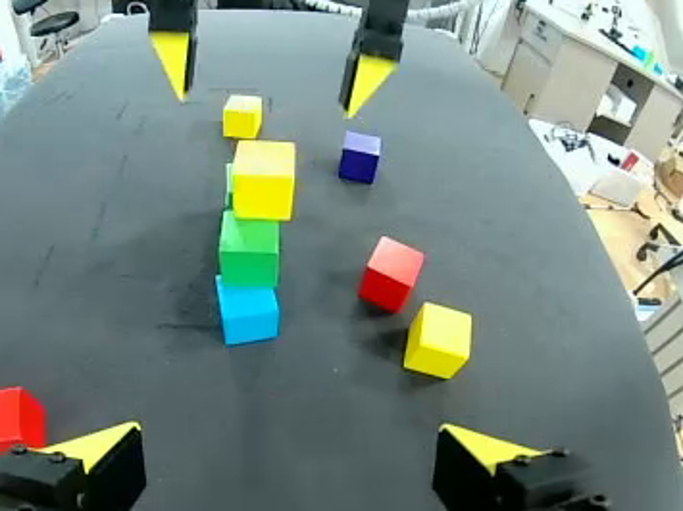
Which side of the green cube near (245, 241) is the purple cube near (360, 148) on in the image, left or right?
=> Right.
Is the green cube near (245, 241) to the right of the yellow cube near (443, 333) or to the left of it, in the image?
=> Left.
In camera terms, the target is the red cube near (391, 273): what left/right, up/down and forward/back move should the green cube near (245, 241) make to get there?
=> Right 83mm, down 16mm, forward 32mm.
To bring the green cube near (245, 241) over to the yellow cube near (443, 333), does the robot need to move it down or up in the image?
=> Down.
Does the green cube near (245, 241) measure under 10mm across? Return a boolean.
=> False
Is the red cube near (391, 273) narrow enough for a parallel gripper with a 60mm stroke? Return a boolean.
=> True
